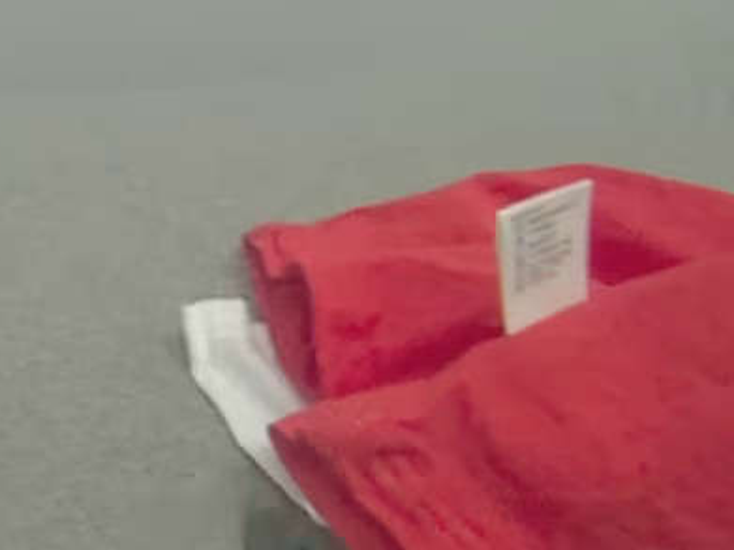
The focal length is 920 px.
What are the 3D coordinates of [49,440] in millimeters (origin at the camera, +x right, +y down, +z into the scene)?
(-84, 43, 241)

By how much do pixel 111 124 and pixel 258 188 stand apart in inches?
3.09

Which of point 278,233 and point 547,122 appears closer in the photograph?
point 278,233

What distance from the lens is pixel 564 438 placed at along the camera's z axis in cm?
23.4

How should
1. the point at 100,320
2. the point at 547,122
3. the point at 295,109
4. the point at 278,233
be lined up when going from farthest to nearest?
the point at 547,122 → the point at 295,109 → the point at 278,233 → the point at 100,320

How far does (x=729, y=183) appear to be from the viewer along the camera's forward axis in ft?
1.851

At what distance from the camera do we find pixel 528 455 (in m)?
0.232

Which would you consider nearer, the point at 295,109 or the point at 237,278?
the point at 237,278

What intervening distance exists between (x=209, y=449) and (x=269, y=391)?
3.0 centimetres

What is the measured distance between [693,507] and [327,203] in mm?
214

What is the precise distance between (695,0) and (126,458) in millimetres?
967

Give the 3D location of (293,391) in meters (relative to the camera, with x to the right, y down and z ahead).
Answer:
(-0.021, 0.034, 0.282)

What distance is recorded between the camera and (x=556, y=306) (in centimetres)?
25.6

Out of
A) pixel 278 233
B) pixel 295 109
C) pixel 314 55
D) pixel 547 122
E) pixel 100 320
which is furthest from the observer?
pixel 314 55

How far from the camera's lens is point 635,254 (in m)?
0.315

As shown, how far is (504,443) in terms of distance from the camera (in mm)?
233

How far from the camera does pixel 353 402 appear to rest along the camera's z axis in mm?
242

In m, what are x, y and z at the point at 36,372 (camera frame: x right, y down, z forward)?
(-0.095, 0.026, 0.263)

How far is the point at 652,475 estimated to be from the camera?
23.1 centimetres

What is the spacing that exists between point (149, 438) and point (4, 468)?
44mm

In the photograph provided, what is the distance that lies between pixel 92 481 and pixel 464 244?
0.136 m

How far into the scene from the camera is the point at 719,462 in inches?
9.06
